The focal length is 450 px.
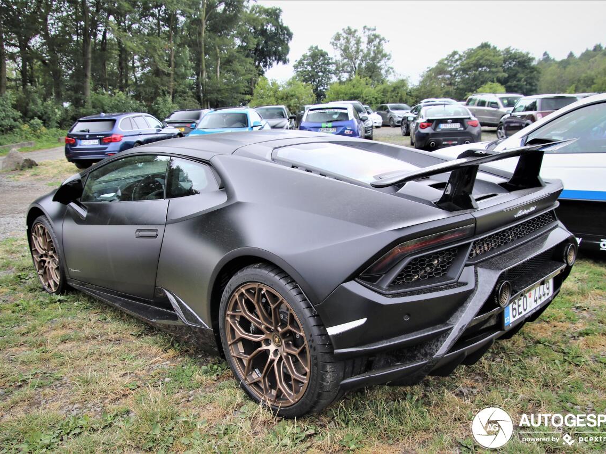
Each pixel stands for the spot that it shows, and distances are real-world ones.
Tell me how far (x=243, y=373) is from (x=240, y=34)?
53884 mm

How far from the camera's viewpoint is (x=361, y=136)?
14258mm

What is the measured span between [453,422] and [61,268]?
3.14 meters

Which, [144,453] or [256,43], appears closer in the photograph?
[144,453]

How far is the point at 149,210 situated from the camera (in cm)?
287

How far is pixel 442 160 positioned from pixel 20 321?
11.0ft

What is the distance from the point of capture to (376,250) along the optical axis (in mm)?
1874

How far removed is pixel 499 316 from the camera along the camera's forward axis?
2170 millimetres

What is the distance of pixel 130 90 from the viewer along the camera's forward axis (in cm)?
3811

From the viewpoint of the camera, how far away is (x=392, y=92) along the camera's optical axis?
142 ft

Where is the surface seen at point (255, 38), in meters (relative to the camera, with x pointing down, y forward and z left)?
(-24.58, 58.94, 6.17)

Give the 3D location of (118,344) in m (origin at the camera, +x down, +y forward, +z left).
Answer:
(0.80, 3.05, 1.25)

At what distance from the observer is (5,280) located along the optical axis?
432 cm

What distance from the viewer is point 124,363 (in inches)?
110

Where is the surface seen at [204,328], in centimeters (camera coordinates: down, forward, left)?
(56, 253, 55)

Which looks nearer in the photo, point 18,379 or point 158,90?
point 18,379

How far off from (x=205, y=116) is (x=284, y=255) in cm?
1068

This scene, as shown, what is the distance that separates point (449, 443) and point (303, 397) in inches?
26.8

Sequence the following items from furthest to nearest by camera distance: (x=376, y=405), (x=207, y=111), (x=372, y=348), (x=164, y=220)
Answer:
(x=207, y=111)
(x=164, y=220)
(x=376, y=405)
(x=372, y=348)

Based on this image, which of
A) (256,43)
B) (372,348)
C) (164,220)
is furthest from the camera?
(256,43)

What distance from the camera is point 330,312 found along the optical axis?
1.91 metres

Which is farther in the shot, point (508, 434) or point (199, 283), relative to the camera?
point (199, 283)

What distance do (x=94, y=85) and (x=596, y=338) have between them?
129ft
